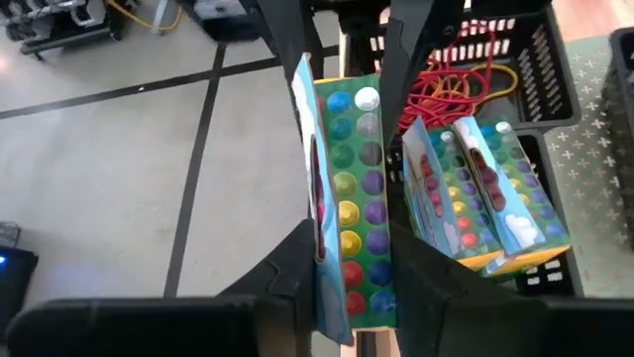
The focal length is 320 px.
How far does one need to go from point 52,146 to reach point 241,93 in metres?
1.46

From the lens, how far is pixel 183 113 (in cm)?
189.0

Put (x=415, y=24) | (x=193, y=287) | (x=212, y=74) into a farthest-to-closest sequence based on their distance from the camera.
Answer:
(x=212, y=74)
(x=193, y=287)
(x=415, y=24)

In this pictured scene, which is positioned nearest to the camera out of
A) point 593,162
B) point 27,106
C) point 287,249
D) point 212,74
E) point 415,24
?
point 287,249

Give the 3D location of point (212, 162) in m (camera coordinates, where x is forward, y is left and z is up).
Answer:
(1.682, 0.562, 0.102)

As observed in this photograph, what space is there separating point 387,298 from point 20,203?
9.111 ft

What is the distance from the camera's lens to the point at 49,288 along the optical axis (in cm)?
171.6

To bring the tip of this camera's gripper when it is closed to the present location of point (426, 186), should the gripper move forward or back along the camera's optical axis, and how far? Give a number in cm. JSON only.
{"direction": "forward", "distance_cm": 5.1}

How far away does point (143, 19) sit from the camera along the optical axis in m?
2.40

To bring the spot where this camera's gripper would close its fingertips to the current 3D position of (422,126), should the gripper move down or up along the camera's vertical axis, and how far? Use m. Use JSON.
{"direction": "up", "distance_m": 0.046}

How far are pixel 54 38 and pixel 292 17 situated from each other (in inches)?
127.14

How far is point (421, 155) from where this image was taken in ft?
0.54

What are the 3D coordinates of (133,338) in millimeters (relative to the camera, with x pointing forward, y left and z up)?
(36, 21, -18)

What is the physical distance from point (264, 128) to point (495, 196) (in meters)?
1.59

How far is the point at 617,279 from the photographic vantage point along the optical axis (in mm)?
205

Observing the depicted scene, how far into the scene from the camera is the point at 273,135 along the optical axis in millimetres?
1624

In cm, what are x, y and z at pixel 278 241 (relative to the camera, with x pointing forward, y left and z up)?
(139.9, 17.8, -26.1)

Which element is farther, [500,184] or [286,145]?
[286,145]

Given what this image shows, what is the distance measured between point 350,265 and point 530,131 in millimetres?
180

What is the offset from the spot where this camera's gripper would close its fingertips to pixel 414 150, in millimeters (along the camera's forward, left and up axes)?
(61, -40, 36)

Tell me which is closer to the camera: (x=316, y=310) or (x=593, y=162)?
(x=316, y=310)

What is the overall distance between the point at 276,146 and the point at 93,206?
116.7 cm

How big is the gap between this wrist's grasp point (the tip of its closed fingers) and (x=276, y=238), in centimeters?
133.2

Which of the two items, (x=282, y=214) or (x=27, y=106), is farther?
(x=27, y=106)

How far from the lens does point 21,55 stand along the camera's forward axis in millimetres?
2810

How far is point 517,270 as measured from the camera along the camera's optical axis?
18.1cm

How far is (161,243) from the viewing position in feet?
5.21
